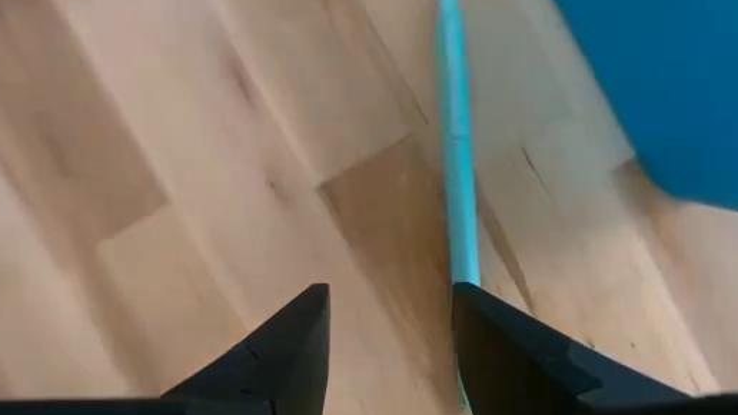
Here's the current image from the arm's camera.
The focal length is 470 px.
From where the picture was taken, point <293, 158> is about 0.148m away.
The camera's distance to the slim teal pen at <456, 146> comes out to 0.147m.
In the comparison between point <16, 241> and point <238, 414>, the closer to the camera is point <238, 414>.
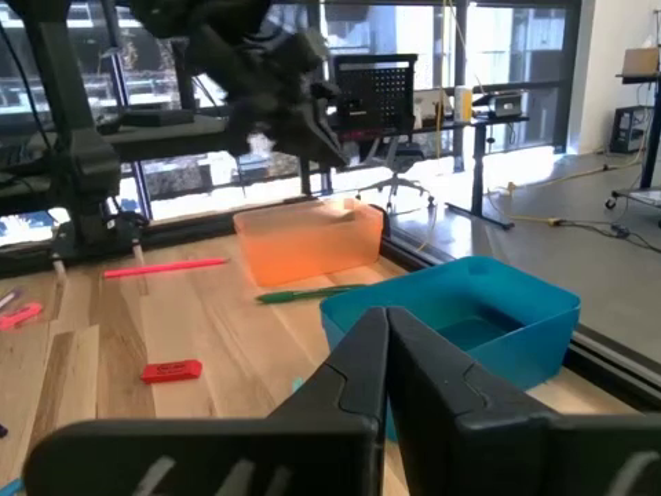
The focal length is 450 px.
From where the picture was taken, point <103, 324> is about 0.494m away.
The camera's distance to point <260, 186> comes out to 3.727m.
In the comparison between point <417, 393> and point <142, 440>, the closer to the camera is point <142, 440>.
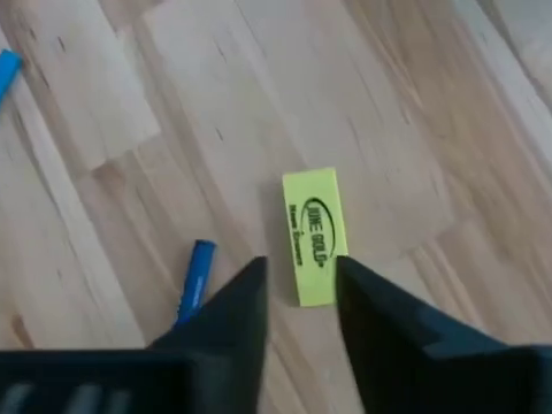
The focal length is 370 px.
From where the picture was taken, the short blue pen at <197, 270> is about 0.141m away.
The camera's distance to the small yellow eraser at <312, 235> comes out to 0.136m.
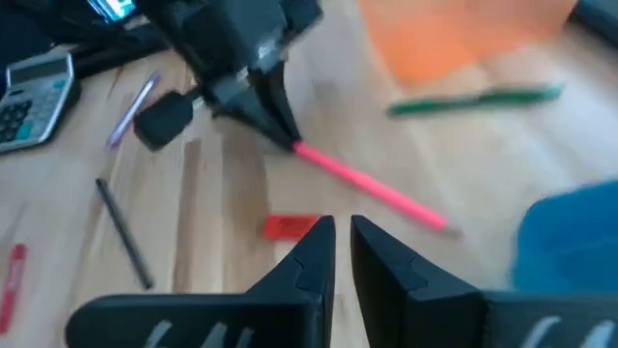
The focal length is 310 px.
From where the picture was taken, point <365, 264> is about 0.084m away.
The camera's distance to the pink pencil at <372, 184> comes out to 0.252m.
